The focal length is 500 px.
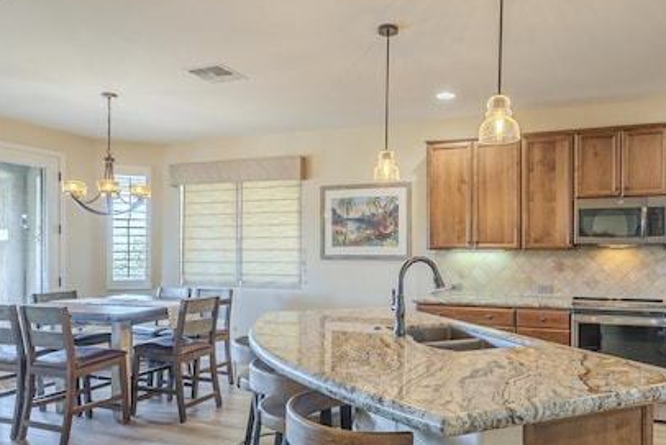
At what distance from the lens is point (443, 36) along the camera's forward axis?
3.15 meters

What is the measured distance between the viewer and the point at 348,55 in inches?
138

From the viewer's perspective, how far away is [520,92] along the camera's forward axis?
4.18 meters

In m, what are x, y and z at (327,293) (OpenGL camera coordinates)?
(-0.05, -0.79, -5.62)

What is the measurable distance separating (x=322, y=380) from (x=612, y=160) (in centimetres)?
364

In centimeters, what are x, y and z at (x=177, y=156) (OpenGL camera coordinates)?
(-190, 81, -660)

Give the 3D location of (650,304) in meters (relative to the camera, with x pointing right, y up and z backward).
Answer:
(2.61, -0.67, -3.84)

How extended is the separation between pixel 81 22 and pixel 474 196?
10.8 ft

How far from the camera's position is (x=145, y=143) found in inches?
260

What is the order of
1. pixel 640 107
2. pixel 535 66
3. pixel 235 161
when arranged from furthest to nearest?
pixel 235 161 → pixel 640 107 → pixel 535 66

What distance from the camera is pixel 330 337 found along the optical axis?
7.87 ft

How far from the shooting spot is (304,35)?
3225 millimetres

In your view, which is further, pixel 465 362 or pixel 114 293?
pixel 114 293

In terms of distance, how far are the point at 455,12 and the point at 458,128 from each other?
7.76 feet

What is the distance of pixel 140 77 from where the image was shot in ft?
13.7

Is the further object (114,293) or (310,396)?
(114,293)

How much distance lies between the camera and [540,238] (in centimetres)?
435

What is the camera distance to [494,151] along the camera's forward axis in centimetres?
457

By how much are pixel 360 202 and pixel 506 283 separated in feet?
5.77

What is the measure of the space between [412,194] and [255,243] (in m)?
2.02

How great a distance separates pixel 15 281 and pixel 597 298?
5.88 metres

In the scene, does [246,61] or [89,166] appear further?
[89,166]

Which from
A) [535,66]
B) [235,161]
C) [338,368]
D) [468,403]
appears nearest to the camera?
[468,403]
